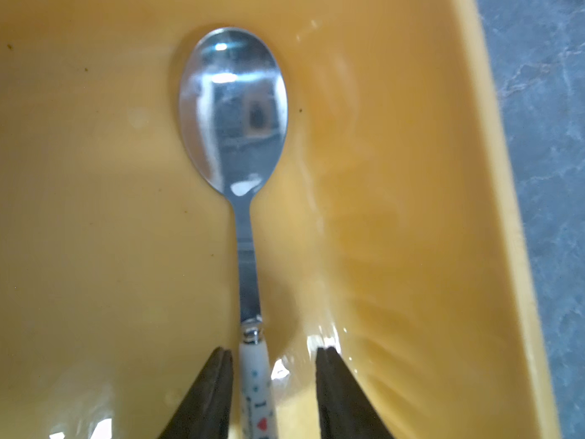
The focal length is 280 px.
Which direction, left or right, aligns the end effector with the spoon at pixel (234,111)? Left.
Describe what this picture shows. A metal spoon with a patterned white handle lies in a yellow plastic container, with two dark gripper fingertips on either side of the handle.
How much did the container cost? I can't tell its price from the photo.
